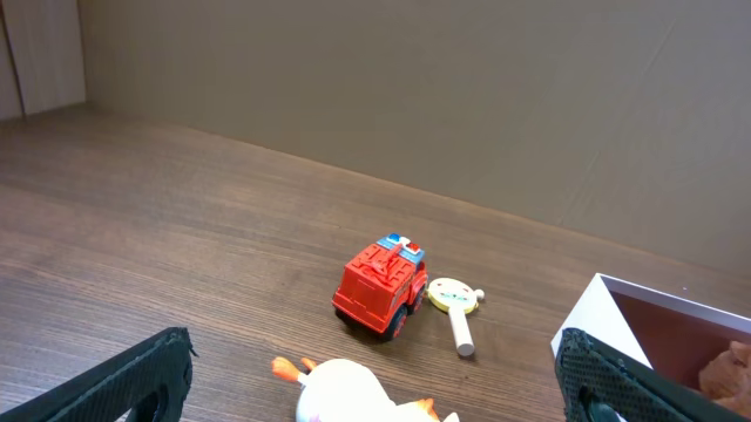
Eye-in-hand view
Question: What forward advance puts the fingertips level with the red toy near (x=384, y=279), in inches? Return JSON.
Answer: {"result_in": 6.8}

